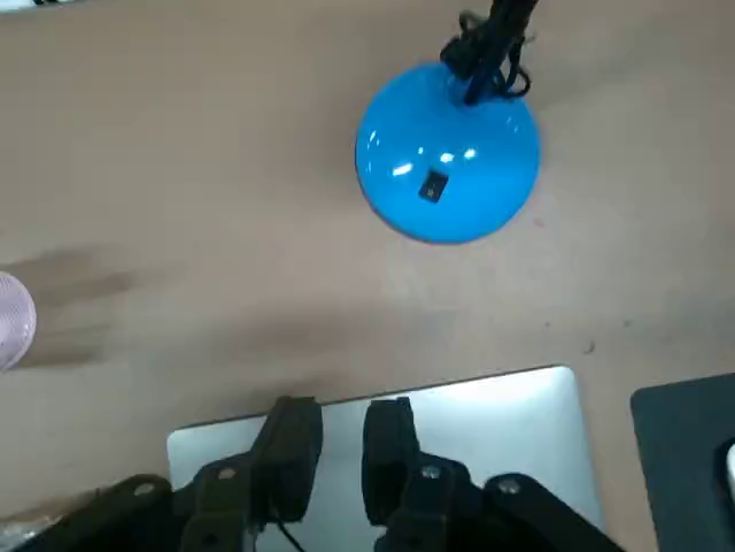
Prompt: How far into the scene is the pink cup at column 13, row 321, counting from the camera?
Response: around 32.2 cm

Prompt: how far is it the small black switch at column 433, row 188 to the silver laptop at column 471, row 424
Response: around 17.4 cm

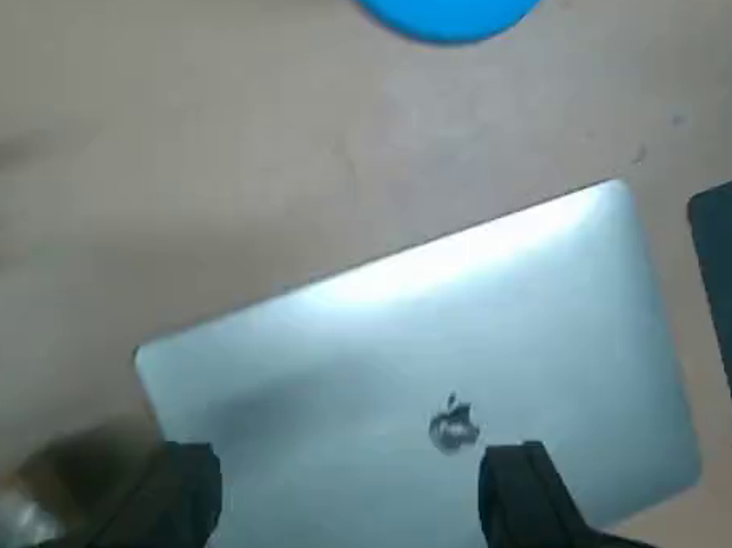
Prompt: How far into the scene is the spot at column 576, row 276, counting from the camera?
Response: around 37.5 cm

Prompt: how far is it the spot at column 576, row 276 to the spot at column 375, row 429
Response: around 15.3 cm

